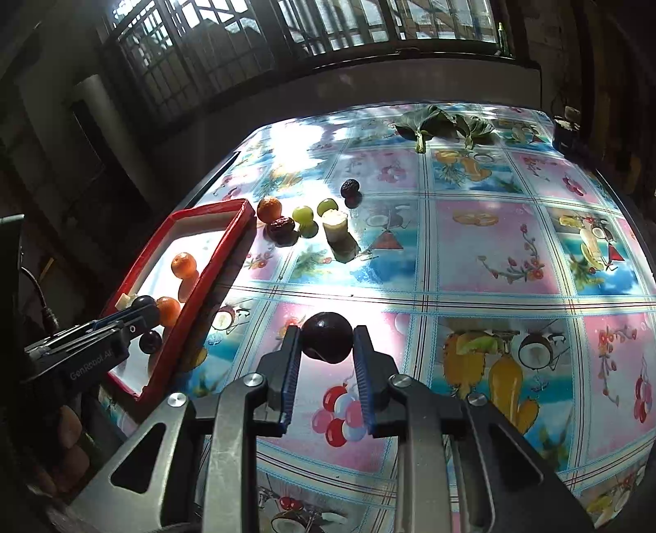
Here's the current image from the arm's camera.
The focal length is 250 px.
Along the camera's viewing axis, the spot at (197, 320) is 25.8cm out.
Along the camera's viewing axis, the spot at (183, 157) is 156.6cm out.
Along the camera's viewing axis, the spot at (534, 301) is 15.9cm out.
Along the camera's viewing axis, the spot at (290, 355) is 9.0cm out.
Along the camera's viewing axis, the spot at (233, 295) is 26.6cm out.
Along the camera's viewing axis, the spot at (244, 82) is 119.7cm out.
